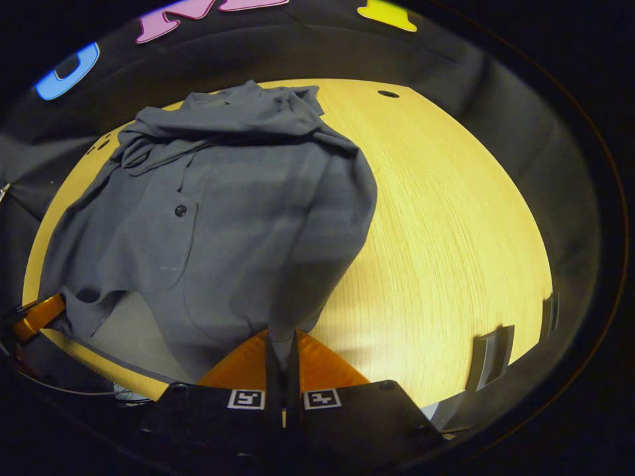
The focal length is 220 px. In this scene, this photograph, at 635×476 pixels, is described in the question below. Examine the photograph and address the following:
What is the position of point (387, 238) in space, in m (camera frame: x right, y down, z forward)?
(0.070, 0.001, 0.206)

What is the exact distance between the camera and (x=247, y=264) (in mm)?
181

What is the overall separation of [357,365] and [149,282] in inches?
8.52

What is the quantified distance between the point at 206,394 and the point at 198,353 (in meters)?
0.11

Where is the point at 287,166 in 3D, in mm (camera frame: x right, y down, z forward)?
(-33, -97, 239)

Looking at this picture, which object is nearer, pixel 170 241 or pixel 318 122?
pixel 170 241

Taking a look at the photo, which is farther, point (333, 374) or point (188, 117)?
point (188, 117)

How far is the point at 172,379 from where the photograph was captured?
117mm

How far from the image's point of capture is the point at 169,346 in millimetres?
135

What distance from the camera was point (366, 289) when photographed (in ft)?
0.59

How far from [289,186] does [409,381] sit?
254 mm

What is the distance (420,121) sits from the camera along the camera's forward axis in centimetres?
33.5

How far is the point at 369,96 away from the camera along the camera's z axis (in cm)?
38.1

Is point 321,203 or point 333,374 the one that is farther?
point 321,203

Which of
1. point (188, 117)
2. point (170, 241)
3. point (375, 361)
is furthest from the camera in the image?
point (188, 117)

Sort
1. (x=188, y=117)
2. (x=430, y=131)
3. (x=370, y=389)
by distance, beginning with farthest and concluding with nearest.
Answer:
(x=430, y=131), (x=188, y=117), (x=370, y=389)

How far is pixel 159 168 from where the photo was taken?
24.6 centimetres

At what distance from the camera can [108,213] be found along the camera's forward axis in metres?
0.20

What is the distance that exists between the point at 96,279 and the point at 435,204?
428 millimetres

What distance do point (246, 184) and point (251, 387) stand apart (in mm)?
221

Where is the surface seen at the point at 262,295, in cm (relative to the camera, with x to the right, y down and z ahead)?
(-4.5, 5.5, 16.8)

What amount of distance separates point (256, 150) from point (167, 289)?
225 millimetres

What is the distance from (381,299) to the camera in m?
0.18
